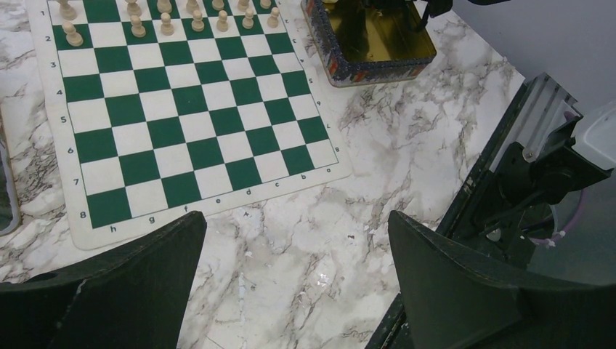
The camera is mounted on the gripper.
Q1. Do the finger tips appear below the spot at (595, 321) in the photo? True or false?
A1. False.

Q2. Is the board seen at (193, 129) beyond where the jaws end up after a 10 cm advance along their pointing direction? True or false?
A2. True.

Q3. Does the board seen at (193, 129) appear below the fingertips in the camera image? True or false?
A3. False.

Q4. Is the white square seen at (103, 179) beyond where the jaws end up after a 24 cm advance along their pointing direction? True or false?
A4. False.

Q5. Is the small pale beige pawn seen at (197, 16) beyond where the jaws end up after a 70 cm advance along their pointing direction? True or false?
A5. False.

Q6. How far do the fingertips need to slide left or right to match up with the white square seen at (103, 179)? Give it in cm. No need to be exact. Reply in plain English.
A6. Around 22 cm left.

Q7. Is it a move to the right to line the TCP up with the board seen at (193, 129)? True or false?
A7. False.

